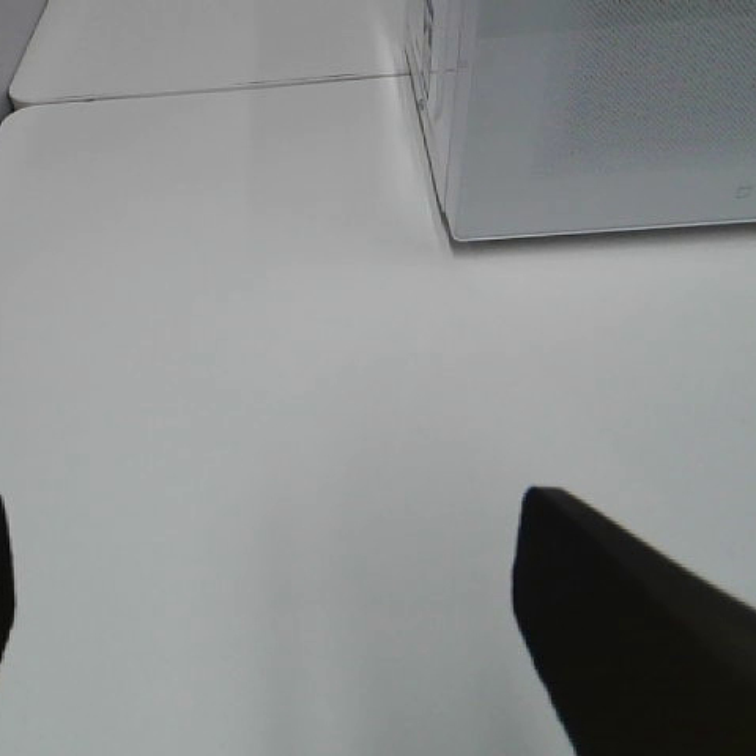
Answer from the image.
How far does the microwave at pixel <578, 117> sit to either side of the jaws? Maybe 6.9 inches to the right.
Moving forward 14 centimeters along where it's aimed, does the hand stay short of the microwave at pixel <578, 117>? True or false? true
